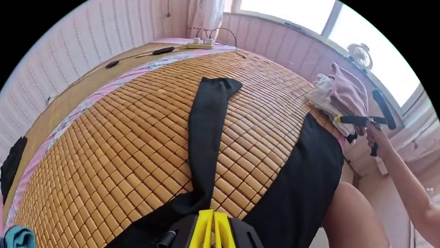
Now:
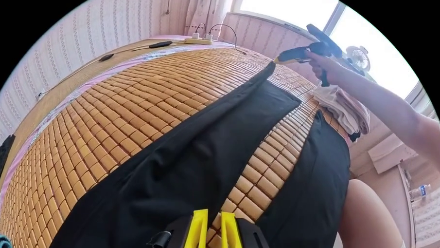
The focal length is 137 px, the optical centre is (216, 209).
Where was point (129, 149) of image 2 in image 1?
[141, 160]
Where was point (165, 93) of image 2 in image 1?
[167, 109]
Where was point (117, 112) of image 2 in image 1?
[128, 126]
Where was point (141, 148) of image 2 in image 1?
[150, 160]
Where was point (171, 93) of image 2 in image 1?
[172, 109]
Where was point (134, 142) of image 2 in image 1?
[145, 154]
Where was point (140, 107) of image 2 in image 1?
[147, 123]
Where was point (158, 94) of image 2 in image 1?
[162, 110]
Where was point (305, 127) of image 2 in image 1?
[292, 133]
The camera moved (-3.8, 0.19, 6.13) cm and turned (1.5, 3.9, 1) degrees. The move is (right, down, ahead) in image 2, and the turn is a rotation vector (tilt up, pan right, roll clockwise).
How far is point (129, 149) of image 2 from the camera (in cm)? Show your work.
Match in image 1: (141, 160)
Lens distortion: too large to triangulate
Estimated depth ~ 17.2 cm
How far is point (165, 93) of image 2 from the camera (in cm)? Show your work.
Match in image 1: (167, 109)
Lens distortion: too large to triangulate
Estimated depth ~ 22.2 cm
